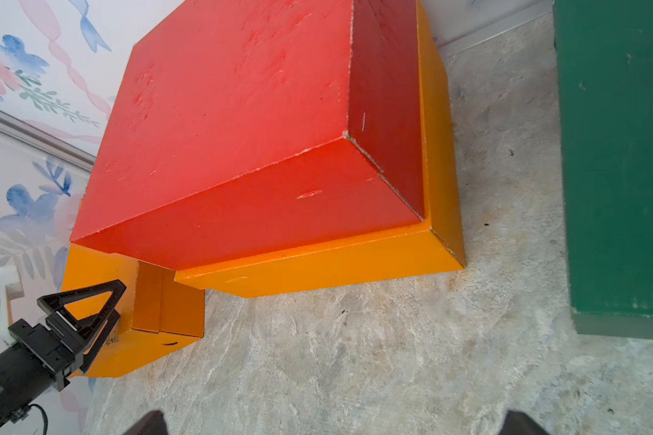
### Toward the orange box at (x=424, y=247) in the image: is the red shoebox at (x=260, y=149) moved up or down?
down

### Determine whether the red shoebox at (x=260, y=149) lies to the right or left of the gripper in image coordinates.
left

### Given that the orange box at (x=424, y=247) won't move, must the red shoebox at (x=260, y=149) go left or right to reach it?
right

